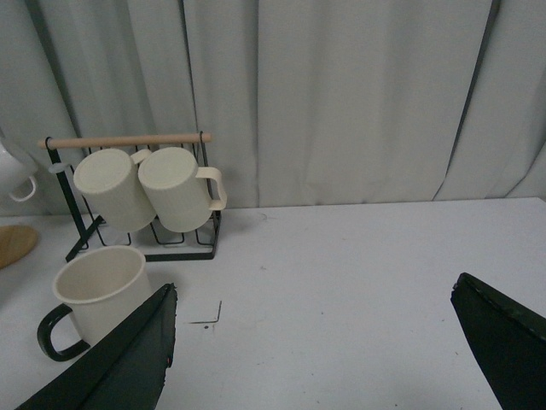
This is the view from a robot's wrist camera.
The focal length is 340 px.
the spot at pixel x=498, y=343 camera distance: 8 centimetres
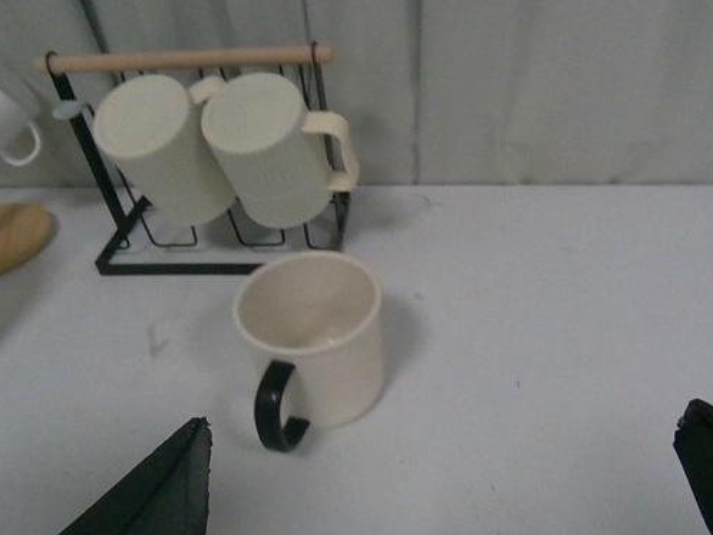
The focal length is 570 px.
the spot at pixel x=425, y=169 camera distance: 59 centimetres
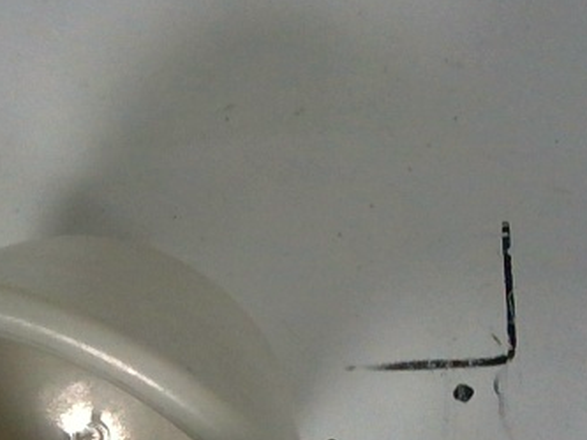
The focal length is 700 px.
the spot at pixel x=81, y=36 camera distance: 20 centimetres
